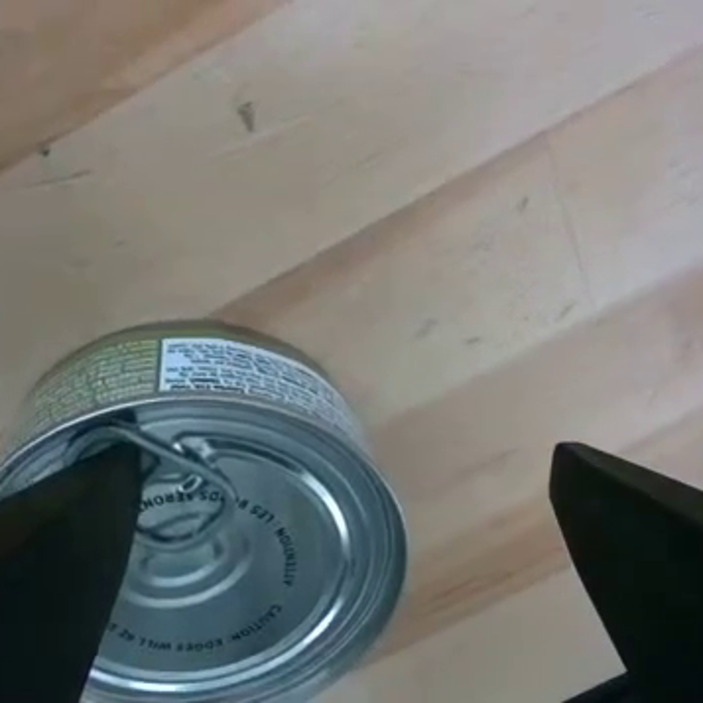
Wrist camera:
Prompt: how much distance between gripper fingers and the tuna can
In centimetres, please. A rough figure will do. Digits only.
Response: 3

